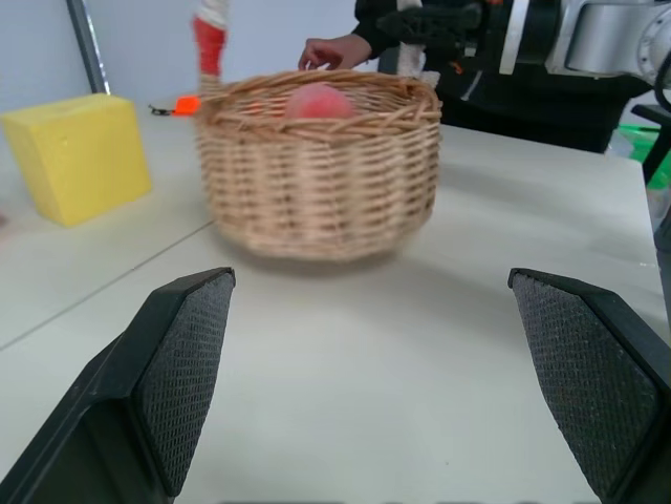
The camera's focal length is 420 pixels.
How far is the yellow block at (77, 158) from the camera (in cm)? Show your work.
True span ≈ 11.0 cm
Opposite edges: (65, 101), (91, 216)
Apparent span = √((91 − 65)² + (216 − 101)²) = 118 px
Depth = focal length × true span ÷ apparent span = 420 × 11.0 ÷ 118 = 39.2 cm
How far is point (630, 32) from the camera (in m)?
0.278
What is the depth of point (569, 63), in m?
0.304
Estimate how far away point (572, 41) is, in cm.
29.8
